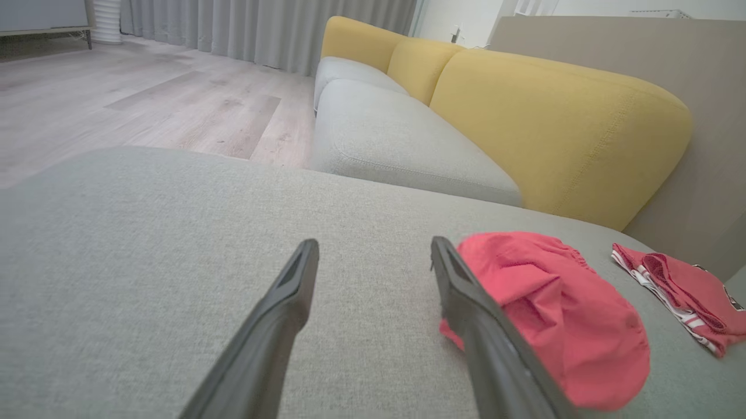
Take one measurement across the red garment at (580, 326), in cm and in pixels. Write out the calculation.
Physical span ≈ 14.7 cm
Edge pixels: (508, 233), (634, 395)
Span in pixels = √((634 − 508)² + (395 − 233)²) = 205 px
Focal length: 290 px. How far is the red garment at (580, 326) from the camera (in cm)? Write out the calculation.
Depth = focal length × physical span / span in pixels = 290 × 14.7 / 205 = 20.8 cm
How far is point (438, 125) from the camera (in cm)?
103.4
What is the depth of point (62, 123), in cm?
106.7
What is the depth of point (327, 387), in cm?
18.3
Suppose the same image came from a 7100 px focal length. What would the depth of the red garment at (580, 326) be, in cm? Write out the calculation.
Depth = focal length × physical span / span in pixels = 7100 × 14.7 / 205 = 509.1 cm
